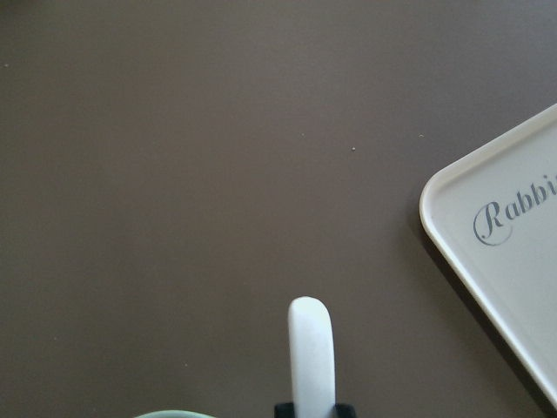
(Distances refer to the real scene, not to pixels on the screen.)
Input: Straight-line distance, the spot at pixel 287,176 to the spot at pixel 30,248? Roughly is fine.
Output: Around 22 cm.
Input: Straight-line distance, the spot at pixel 246,125 to the spot at pixel 361,123? Roughly is fine.
Output: Around 9 cm.
Input: Straight-line distance, the spot at pixel 199,25 to the spot at pixel 170,171? Roughly is fine.
Output: Around 15 cm.
Input: So how far away from us is the spot at pixel 246,125 in this picture? Roughly is fine.
Output: Around 34 cm.
